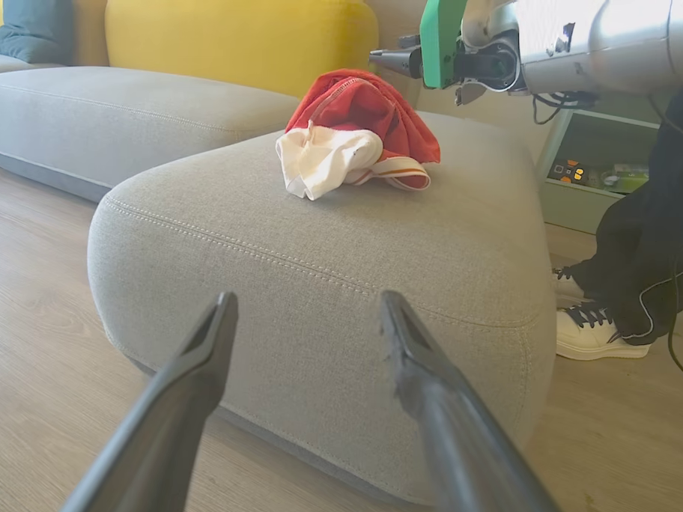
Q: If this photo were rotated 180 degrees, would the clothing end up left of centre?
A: yes
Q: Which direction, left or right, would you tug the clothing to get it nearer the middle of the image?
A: left
